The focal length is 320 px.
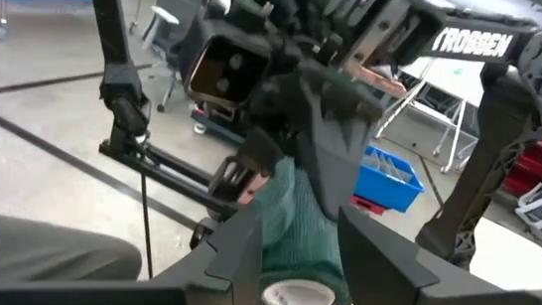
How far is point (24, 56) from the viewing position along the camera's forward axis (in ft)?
8.653

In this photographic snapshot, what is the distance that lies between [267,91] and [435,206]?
348.6 centimetres

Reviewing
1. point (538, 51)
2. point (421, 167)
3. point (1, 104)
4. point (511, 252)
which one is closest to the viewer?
point (538, 51)

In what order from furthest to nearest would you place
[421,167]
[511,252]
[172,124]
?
[421,167], [172,124], [511,252]

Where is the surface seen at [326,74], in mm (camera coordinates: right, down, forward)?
(29, -41, 170)

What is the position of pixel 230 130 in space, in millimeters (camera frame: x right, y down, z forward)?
(-320, -173, 2572)

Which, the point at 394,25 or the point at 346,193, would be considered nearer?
the point at 346,193

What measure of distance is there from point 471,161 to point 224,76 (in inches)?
15.97

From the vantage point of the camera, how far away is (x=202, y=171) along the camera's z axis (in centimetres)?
64.2

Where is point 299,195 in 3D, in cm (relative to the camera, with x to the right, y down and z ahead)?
(1.2, 1.8, 13.7)

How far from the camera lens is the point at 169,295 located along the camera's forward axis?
0.111ft

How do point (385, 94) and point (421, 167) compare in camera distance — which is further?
point (421, 167)

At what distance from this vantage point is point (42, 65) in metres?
2.623

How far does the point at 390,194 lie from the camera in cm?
192.6

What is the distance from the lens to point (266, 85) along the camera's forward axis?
7.67 inches

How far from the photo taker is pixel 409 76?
432.6cm

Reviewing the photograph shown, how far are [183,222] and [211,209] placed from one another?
1.262m

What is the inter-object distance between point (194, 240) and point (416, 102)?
14.885 feet

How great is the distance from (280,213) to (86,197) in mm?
1792

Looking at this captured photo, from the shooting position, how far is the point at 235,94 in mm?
207

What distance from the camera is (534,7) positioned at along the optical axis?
156.10 inches

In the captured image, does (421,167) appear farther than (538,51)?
Yes

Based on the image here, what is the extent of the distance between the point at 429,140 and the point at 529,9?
1.966 meters
